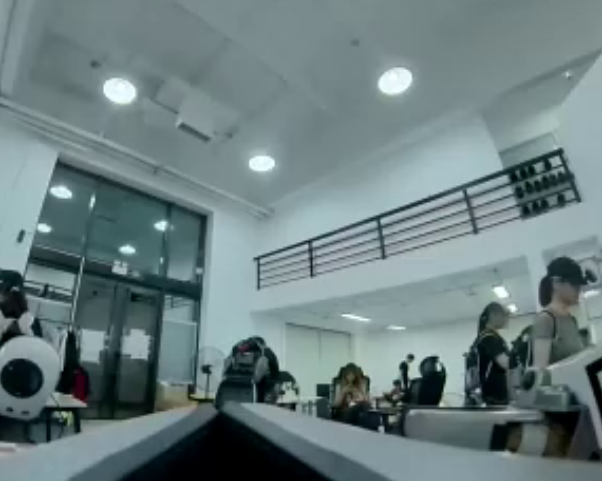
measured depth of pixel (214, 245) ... 6.824 metres
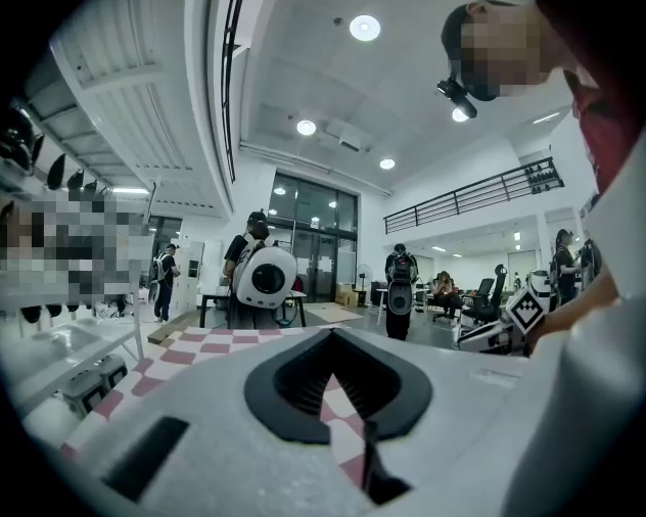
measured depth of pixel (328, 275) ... 5.522 metres
